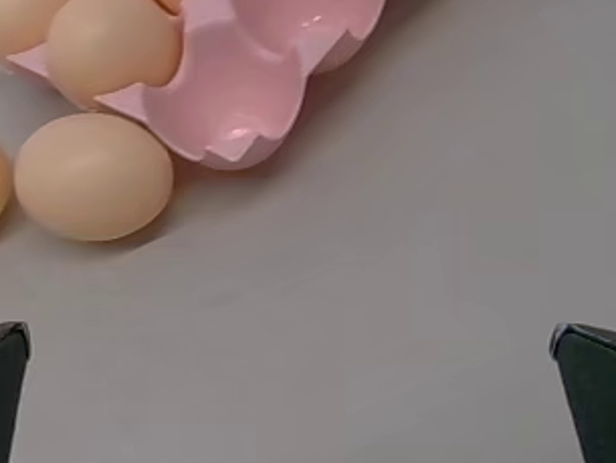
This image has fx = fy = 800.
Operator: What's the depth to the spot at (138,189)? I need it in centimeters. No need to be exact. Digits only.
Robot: 23
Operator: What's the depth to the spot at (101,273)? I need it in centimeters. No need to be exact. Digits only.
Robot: 24
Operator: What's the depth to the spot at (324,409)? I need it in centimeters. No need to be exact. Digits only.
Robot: 20
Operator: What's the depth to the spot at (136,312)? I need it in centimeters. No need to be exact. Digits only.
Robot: 23
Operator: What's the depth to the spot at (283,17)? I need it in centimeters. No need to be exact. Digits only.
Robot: 28
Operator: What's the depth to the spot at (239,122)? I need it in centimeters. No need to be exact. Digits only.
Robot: 26
